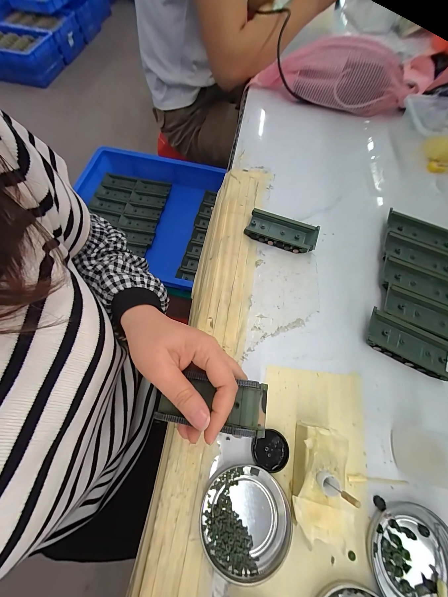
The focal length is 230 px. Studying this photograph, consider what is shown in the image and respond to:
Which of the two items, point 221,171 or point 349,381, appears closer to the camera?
point 349,381

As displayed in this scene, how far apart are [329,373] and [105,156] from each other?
767 mm

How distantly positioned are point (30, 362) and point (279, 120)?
26.39 inches

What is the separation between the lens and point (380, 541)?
203 mm

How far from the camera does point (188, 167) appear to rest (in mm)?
632

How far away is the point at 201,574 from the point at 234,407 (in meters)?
0.141

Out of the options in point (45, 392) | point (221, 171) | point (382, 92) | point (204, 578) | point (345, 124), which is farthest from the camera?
point (221, 171)

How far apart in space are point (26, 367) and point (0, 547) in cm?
10.2

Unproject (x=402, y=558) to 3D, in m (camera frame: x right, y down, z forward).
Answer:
(0.155, 0.226, 0.197)

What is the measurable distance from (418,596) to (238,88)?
85.2cm

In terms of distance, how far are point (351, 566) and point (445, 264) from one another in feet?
1.178

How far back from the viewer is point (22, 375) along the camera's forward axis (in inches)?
5.91

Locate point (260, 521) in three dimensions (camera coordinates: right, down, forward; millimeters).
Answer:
(33, 202, 206)

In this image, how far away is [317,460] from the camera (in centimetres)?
19.9

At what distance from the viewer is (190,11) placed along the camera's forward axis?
0.496 m

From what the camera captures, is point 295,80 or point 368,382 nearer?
point 368,382

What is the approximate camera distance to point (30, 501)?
5.77 inches

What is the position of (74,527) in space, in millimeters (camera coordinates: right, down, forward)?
(-204, 313, 311)

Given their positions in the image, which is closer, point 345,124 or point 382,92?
point 382,92

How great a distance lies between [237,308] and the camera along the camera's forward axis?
0.286 m

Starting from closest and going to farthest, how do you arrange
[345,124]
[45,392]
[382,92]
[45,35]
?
[45,392]
[382,92]
[345,124]
[45,35]

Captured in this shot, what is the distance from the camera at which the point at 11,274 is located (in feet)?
0.459

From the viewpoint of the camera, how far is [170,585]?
188mm
